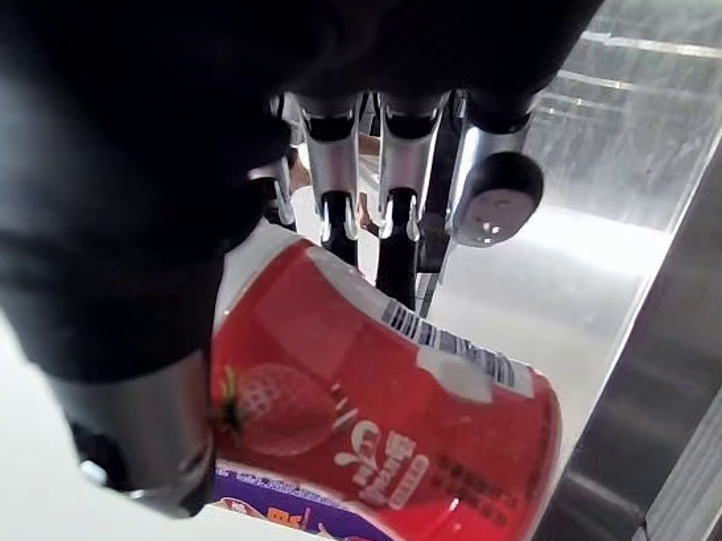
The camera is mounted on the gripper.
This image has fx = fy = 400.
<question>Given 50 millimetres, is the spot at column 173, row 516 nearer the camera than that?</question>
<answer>no</answer>
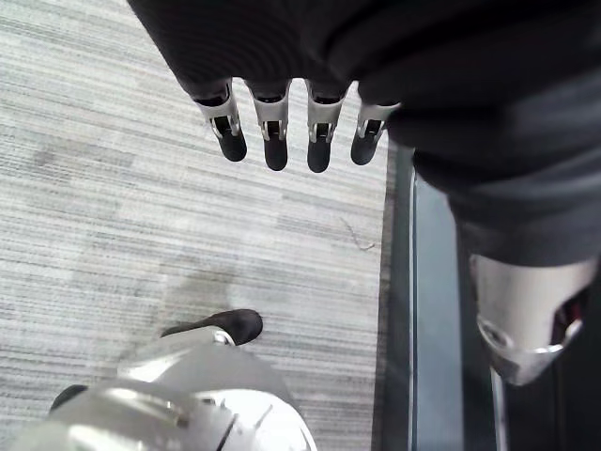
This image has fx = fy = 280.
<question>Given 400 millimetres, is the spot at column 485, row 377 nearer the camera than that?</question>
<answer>no</answer>
